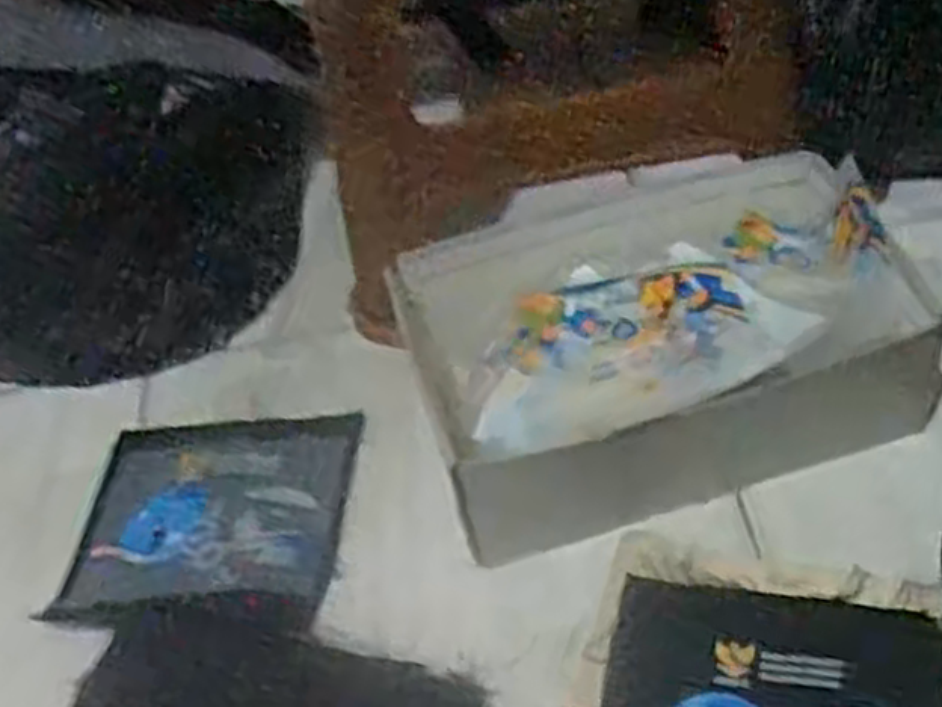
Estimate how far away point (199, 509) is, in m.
0.735
